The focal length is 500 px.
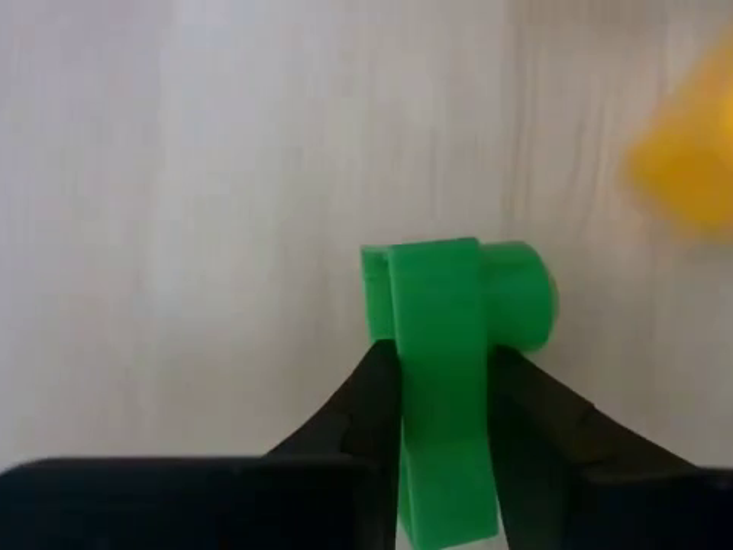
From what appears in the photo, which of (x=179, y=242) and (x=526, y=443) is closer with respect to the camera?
(x=526, y=443)

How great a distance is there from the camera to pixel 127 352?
0.130m

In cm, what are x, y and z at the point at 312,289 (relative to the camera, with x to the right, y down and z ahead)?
(-1.4, 0.4, 13.3)

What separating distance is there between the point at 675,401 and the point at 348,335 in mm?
96

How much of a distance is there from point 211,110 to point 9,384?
0.088 metres

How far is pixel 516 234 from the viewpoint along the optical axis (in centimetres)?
13.6

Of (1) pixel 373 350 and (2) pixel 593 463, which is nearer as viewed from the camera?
(2) pixel 593 463

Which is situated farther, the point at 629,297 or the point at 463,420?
the point at 629,297

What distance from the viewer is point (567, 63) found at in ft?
0.456

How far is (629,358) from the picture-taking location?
13.7 centimetres

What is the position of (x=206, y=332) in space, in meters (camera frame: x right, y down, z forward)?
(-0.042, 0.015, 0.131)

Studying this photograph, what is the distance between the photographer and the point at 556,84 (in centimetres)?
13.9

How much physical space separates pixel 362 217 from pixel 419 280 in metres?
0.046

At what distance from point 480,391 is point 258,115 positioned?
9.2 cm

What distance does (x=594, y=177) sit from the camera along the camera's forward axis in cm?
13.8

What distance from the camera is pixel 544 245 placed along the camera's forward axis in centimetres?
13.7

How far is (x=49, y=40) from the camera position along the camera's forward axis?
0.131 m

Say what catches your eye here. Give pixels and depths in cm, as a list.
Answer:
- small green brick [446,352]: 9.3 cm
